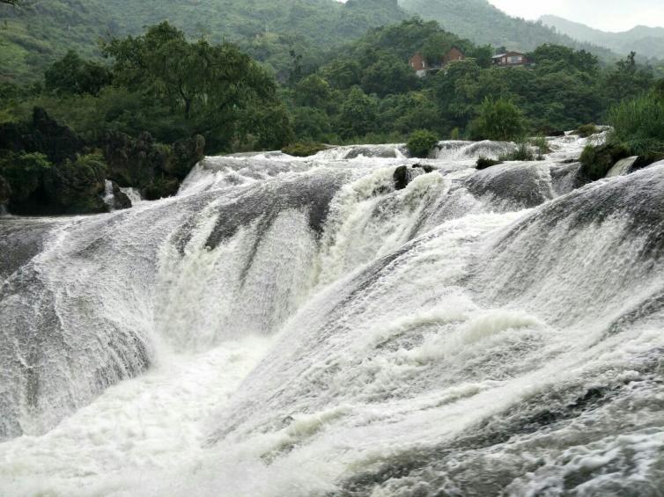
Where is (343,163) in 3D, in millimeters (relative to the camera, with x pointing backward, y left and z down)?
(-17609, -348, -2501)

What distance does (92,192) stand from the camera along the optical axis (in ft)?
50.6

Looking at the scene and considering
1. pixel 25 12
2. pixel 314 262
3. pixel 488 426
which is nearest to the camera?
pixel 488 426

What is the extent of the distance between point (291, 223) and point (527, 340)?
6.75 m

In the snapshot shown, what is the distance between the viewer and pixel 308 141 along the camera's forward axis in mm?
32406

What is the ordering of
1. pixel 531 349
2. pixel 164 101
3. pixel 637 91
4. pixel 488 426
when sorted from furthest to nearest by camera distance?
pixel 637 91 > pixel 164 101 > pixel 531 349 > pixel 488 426

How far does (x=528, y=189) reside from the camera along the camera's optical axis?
32.9 feet

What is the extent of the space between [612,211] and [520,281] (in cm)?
119

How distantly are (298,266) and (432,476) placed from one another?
24.0 feet

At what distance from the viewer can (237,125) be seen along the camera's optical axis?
26.3 m

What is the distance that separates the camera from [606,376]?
12.8 feet

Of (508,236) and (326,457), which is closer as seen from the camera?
(326,457)

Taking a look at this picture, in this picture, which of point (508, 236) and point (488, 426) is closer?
point (488, 426)

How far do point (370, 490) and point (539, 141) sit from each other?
15.9 metres

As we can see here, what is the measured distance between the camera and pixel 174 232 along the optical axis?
11680 mm

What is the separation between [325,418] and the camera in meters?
5.25

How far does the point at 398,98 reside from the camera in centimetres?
5341

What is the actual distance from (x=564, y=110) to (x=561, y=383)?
43329 millimetres

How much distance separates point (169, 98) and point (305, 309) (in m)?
18.8

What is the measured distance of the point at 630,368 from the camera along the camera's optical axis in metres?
3.91

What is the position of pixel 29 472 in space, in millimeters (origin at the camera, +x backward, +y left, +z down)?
(-6789, 3415, 2535)

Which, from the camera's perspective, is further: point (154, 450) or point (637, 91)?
point (637, 91)

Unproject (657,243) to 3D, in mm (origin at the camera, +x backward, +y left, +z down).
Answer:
(-5391, -2917, -47)
